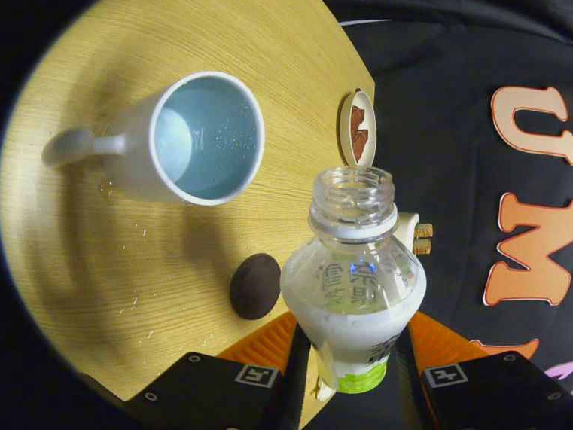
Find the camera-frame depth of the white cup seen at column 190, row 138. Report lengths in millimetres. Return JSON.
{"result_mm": 200}
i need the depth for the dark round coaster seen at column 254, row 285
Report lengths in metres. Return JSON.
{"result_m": 0.317}
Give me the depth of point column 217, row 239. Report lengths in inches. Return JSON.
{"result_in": 10.5}
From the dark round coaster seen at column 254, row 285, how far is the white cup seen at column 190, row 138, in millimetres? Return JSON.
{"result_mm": 219}
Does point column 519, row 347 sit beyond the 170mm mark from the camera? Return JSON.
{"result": true}
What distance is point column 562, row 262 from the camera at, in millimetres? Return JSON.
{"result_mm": 325}
